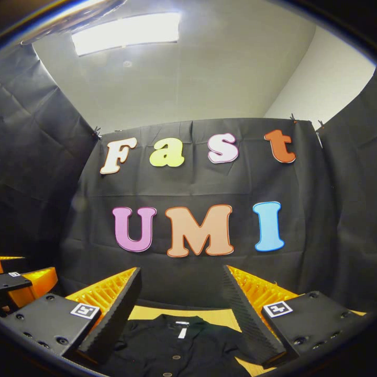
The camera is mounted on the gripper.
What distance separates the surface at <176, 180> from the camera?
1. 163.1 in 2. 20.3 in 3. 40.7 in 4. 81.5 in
3. 40.7 in
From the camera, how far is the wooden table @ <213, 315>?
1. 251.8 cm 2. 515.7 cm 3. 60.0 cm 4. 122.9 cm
3. 60.0 cm
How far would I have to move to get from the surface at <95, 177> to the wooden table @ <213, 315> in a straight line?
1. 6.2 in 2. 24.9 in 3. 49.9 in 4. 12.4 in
3. 49.9 in
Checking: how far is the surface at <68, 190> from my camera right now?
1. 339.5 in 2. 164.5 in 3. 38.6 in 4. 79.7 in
3. 38.6 in
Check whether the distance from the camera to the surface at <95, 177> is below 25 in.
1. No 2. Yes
1. No
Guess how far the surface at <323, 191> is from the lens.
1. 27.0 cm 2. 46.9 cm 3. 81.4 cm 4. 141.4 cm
3. 81.4 cm
